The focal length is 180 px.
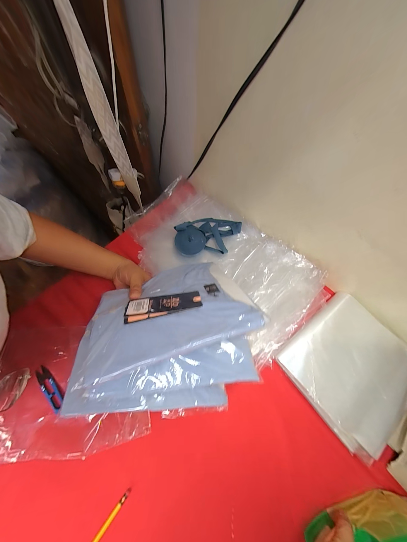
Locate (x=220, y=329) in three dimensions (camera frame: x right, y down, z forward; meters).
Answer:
(0.025, 0.084, 0.263)

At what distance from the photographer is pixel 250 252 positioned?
1.512ft

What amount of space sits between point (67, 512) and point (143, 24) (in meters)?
0.811

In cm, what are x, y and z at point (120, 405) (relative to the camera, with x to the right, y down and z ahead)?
(-11.5, 18.6, 25.2)

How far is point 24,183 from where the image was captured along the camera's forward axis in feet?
2.713

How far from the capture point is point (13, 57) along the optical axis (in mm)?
484

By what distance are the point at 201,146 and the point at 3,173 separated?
2.776 ft

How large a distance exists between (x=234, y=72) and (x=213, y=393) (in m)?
0.496

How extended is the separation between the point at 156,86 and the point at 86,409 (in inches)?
23.92

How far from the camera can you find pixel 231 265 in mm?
459

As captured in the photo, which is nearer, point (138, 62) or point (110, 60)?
point (110, 60)

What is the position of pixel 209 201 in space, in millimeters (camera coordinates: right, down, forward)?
(16, -198, 522)

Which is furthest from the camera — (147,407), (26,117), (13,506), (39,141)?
(39,141)

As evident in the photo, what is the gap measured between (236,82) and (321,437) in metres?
0.658

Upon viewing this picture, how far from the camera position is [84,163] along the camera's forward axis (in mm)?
728

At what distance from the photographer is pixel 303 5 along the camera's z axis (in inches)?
7.98

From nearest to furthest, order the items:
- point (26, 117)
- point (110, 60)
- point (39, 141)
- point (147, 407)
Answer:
point (147, 407) → point (110, 60) → point (26, 117) → point (39, 141)

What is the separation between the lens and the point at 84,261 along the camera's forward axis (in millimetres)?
400

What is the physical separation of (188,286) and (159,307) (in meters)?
0.070

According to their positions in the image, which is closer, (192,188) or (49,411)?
(49,411)

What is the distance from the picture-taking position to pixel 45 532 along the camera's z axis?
31.9 centimetres

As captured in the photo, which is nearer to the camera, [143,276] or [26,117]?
[143,276]

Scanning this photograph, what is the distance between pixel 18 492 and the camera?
1.153 feet
